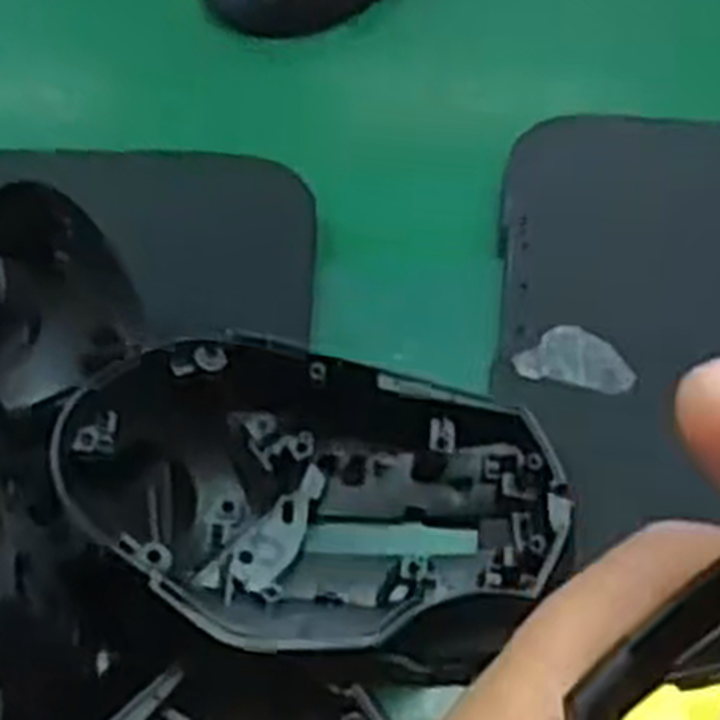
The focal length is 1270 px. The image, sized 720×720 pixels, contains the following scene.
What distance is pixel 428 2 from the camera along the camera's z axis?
917 mm

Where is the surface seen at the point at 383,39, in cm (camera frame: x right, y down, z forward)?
(1.7, -22.8, 91.3)

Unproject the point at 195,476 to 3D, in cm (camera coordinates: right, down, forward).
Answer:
(-4.0, 2.8, 31.1)

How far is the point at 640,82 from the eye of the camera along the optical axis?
91.7 cm

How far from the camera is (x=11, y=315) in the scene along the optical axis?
12.81 inches

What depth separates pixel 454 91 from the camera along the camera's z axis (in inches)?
36.80

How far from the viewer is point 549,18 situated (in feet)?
3.017

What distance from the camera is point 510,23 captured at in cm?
92.4

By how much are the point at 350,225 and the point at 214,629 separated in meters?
0.709

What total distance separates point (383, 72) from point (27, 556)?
68.1 cm

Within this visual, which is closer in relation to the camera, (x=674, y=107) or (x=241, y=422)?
(x=241, y=422)

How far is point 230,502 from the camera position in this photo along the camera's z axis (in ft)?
1.022

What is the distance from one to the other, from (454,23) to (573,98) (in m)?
0.103

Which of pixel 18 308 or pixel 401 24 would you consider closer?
pixel 18 308

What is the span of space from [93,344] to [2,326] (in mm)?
23

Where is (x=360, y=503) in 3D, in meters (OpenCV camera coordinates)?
(0.000, 0.036, 0.317)

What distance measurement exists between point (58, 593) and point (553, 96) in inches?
28.34

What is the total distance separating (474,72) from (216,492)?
2.226ft

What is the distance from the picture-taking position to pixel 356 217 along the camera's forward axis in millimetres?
949

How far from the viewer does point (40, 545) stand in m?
0.298
